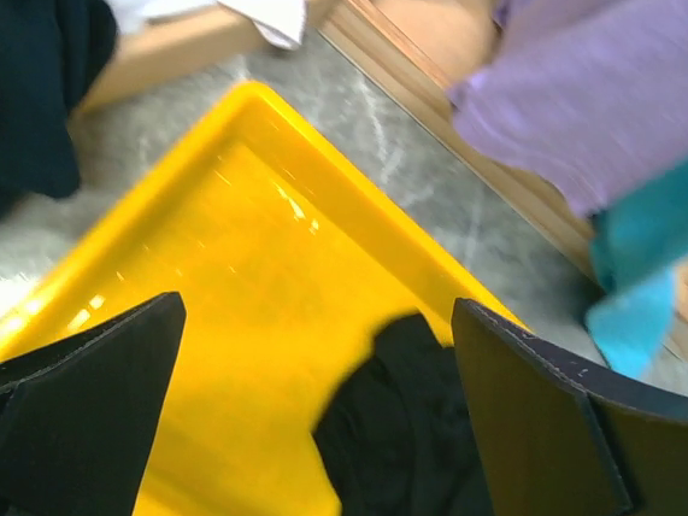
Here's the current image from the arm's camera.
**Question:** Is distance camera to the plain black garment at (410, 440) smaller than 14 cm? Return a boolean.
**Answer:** False

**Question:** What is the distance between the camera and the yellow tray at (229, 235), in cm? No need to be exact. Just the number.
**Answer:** 34

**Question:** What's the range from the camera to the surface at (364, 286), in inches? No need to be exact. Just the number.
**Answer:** 15

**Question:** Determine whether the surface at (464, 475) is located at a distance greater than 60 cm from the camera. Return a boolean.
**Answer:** False

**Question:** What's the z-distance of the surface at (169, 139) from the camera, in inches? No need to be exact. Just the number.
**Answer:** 13

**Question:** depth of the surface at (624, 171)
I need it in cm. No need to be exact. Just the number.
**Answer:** 26

